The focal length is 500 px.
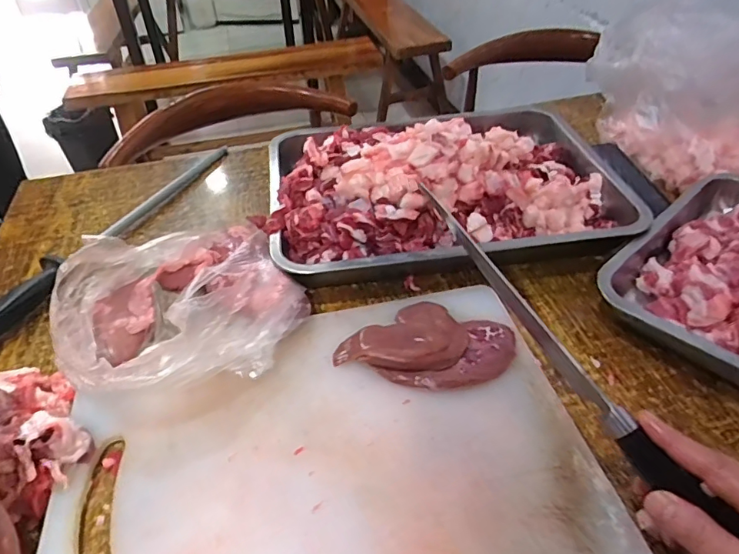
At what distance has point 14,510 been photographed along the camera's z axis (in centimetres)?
34.2

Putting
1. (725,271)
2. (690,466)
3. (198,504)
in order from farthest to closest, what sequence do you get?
(725,271) → (198,504) → (690,466)

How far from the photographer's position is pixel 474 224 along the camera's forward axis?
1.698ft

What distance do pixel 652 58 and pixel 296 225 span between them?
45.8 centimetres

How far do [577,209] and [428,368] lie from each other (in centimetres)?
25.3

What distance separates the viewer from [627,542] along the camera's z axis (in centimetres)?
32.6

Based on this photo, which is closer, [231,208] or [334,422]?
[334,422]

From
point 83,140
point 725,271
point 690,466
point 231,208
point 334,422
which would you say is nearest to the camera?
point 690,466

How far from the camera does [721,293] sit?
442 millimetres

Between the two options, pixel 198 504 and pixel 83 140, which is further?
pixel 83 140

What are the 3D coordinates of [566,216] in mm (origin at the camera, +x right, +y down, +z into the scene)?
(205, -63, 531)

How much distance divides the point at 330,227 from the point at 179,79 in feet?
5.572

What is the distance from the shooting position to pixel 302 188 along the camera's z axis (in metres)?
0.558

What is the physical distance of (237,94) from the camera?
86.8 cm

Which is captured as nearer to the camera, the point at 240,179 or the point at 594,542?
the point at 594,542

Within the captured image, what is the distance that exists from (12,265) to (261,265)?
306 millimetres

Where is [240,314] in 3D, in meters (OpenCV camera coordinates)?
(-0.117, 0.034, 0.448)

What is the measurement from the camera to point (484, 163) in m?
0.542

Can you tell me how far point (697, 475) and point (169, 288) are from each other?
474 mm

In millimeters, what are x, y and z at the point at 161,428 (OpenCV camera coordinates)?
(-167, 121, 392)

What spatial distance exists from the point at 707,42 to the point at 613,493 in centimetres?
54.6

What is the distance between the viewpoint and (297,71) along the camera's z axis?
1.784 metres

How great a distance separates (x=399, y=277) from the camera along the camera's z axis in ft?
1.713
